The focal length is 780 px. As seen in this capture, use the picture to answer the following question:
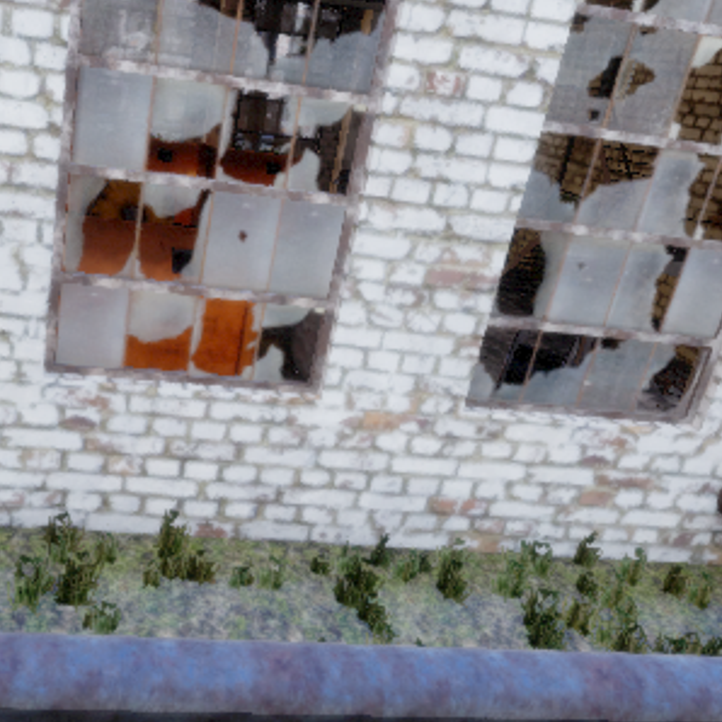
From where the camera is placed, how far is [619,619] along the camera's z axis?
9.09m

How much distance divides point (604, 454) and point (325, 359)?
11.6 ft

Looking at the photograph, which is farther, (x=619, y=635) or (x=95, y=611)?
(x=619, y=635)

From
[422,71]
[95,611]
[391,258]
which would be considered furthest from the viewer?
[391,258]

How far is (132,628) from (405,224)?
4660 mm

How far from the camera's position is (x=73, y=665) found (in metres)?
4.79

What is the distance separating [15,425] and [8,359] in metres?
0.73

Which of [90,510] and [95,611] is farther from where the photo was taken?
[90,510]

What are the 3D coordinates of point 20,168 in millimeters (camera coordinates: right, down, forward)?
(-3076, -1744, 6490)

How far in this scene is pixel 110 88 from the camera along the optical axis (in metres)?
40.1

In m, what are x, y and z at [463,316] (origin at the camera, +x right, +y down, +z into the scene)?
(0.98, -0.47, 8.42)

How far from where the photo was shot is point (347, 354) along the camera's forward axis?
820 cm

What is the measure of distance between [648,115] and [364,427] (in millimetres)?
14164

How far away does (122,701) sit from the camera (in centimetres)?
484

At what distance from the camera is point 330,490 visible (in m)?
8.80

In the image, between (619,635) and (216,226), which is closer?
(619,635)

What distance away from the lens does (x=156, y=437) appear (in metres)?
7.92

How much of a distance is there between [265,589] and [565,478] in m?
3.78

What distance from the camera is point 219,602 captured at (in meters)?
7.64

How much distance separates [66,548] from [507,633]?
179 inches

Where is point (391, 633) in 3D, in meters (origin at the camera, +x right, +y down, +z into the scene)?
(0.20, 2.46, 7.31)

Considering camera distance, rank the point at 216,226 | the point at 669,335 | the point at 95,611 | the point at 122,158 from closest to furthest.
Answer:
the point at 95,611
the point at 669,335
the point at 122,158
the point at 216,226

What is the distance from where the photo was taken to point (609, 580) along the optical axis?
9.86 metres
